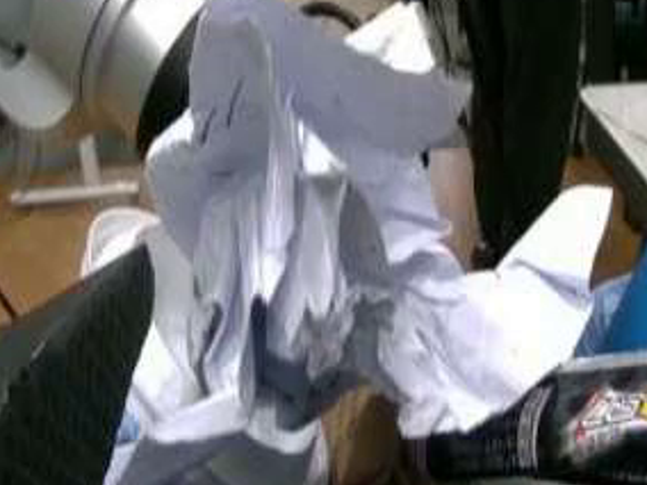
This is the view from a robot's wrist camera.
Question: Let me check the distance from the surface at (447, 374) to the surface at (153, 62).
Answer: approximately 17 centimeters

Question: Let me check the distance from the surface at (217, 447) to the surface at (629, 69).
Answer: approximately 242 centimeters

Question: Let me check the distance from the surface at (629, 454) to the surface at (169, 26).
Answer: approximately 22 centimeters

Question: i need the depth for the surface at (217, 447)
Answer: approximately 17 centimeters

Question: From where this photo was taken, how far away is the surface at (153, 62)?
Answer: approximately 29 centimeters

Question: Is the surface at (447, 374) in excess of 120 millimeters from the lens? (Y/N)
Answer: Y

